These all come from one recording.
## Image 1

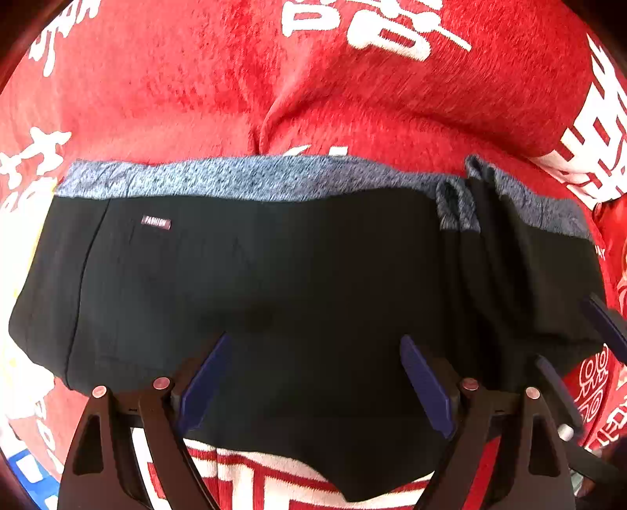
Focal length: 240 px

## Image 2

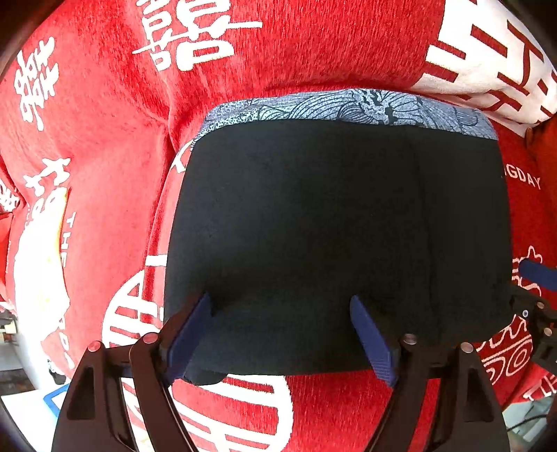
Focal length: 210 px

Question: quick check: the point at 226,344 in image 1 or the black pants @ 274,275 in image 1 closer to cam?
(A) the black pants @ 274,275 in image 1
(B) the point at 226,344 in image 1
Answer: B

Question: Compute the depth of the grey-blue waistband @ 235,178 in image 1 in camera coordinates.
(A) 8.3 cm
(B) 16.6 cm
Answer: B

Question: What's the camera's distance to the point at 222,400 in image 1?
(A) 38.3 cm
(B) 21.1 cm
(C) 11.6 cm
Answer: C

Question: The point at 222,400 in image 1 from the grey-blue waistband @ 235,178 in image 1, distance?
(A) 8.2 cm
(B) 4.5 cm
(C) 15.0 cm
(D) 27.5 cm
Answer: C

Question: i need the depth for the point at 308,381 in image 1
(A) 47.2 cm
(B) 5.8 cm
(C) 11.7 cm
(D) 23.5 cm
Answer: C

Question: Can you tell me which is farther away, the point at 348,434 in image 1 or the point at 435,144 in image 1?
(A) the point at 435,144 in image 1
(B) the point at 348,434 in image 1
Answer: A

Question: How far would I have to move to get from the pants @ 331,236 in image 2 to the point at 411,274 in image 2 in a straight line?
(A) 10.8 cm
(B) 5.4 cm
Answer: B

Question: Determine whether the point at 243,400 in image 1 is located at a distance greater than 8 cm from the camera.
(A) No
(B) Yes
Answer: B

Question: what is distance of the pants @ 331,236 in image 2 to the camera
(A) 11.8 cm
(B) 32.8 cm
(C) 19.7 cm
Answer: A

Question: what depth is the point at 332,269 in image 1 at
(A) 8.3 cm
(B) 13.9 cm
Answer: B

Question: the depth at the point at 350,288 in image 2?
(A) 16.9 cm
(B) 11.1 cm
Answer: B

